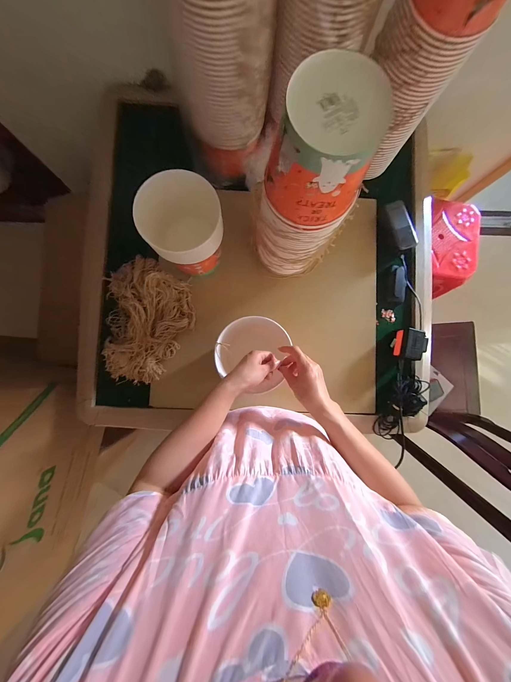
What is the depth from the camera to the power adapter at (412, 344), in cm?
60.5
